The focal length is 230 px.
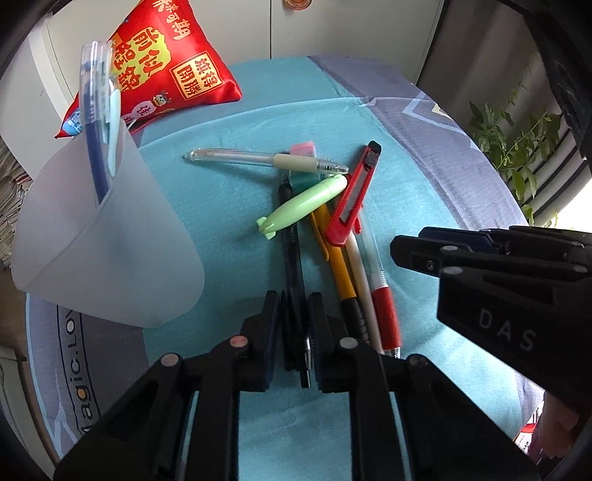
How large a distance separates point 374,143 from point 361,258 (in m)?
0.111

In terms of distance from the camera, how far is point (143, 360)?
0.338ft

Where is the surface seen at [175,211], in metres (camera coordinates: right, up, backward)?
(-0.089, 0.022, -0.149)

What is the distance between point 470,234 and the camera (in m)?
0.098

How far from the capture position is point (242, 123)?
0.193 metres

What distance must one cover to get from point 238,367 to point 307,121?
208 millimetres

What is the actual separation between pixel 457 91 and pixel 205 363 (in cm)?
89.6

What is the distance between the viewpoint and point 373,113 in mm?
216

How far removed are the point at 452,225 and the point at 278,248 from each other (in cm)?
14.4

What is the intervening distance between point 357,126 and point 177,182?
177 millimetres

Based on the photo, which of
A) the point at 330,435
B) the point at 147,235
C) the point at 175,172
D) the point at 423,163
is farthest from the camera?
the point at 423,163

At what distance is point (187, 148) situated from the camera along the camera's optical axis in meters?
0.177

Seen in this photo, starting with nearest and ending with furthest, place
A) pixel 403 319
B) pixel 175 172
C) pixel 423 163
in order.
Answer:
1. pixel 403 319
2. pixel 175 172
3. pixel 423 163

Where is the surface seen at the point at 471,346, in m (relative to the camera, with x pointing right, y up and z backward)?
(0.125, -0.075, -0.113)

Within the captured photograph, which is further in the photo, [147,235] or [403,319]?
[403,319]

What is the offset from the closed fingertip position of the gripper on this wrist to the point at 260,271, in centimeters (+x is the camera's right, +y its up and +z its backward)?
(-2.2, 1.7, -0.4)

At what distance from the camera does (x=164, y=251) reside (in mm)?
81

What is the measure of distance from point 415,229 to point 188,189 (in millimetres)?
176

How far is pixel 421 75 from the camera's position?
22.73 inches

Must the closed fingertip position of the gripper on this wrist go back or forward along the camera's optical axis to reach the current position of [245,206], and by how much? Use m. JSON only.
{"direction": "forward", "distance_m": 0.024}

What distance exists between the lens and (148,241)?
69 millimetres

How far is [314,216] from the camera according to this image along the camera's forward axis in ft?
0.478

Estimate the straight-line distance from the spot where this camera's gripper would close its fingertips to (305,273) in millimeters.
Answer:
17

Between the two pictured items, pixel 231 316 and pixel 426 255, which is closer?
pixel 426 255

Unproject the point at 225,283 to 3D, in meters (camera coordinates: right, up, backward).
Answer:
(-0.043, -0.025, -0.130)

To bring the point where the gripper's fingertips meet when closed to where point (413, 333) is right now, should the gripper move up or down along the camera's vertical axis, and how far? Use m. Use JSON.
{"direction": "down", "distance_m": 0.023}
